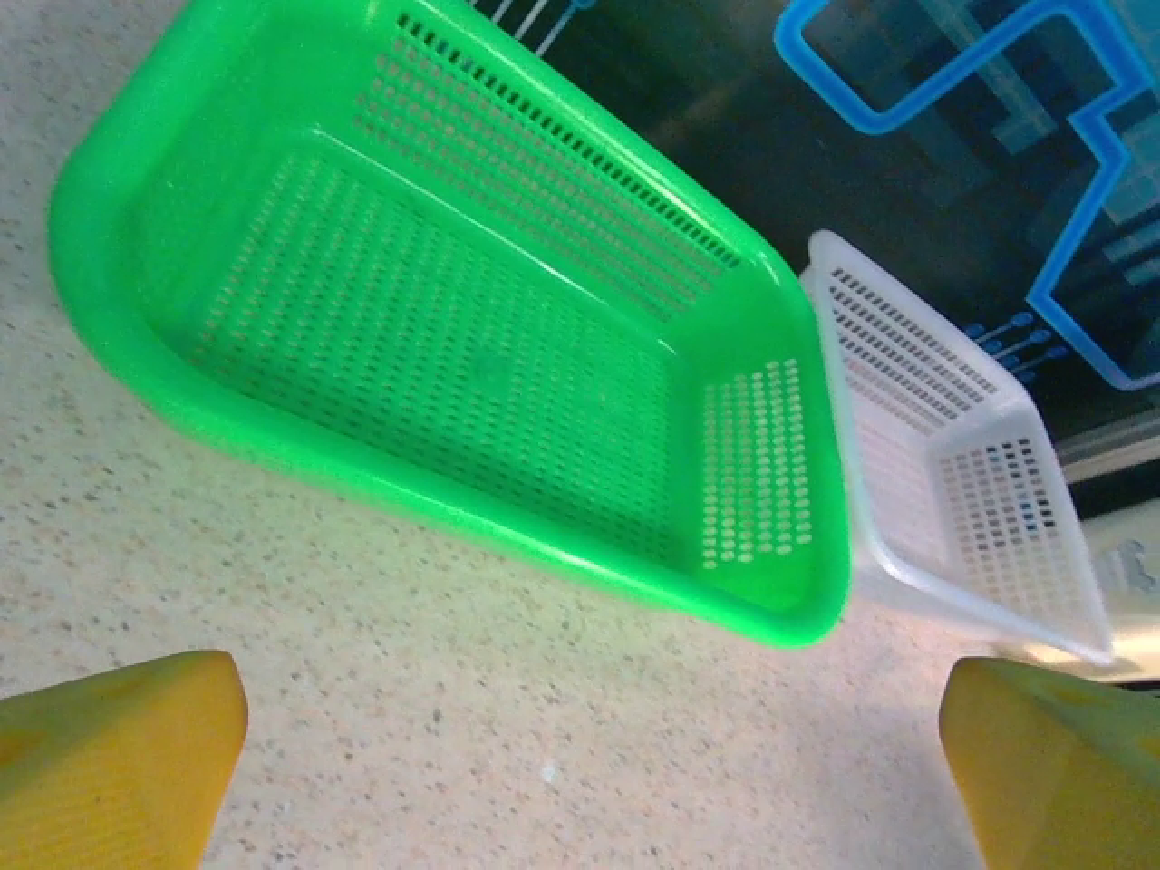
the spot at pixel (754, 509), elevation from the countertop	5.2 centimeters
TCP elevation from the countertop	22.1 centimeters
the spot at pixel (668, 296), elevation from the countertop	3.1 centimeters
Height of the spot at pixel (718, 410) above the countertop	2.9 centimeters
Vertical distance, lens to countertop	29.8 centimeters
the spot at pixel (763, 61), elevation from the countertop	12.9 centimeters
